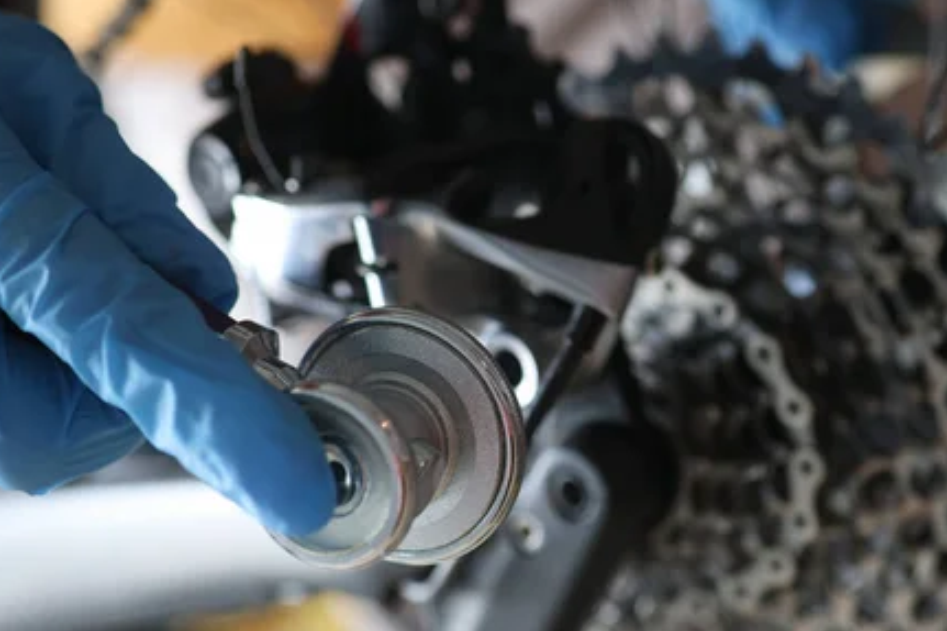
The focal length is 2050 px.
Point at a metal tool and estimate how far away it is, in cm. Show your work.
Position in the image: (398, 434)
Edges: (203, 304), (484, 539)
Size in the image = √((484 − 203)² + (539 − 304)²) = 366 px
True size ≈ 6.5 cm
Distance = focal length × true size / size in the image = 2050 × 6.5 / 366 = 36.4 cm
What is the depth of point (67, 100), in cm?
42.9
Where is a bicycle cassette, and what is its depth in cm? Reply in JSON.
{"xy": [829, 416], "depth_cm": 48.6}
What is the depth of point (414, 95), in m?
0.513
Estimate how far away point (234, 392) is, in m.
0.363
